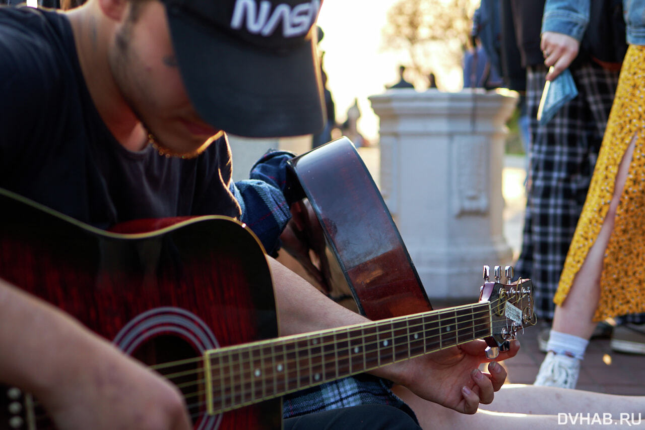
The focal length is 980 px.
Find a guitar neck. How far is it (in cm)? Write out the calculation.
Location: (333, 354)
Endpoints: (205, 383), (490, 315)
Size in pixels = √((490 - 205)² + (383 - 315)²) = 293 px
Physical size ≈ 45.6 cm
Depth = focal length × physical size / size in pixels = 980 × 45.6 / 293 = 152.5 cm
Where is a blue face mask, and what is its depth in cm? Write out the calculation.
Location: (556, 96)
Endpoints: (540, 122), (570, 71)
Size in pixels = √((570 - 540)² + (122 - 71)²) = 59 px
Physical size ≈ 15.4 cm
Depth = focal length × physical size / size in pixels = 980 × 15.4 / 59 = 255.8 cm
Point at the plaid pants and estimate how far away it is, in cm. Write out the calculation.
Location: (560, 175)
Endpoints: (538, 316), (583, 64)
Size in pixels = √((583 - 538)² + (316 - 64)²) = 256 px
Physical size ≈ 75.7 cm
Depth = focal length × physical size / size in pixels = 980 × 75.7 / 256 = 289.8 cm
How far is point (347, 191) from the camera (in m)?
1.875
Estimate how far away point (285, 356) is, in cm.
148.9
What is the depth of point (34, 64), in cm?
138.7
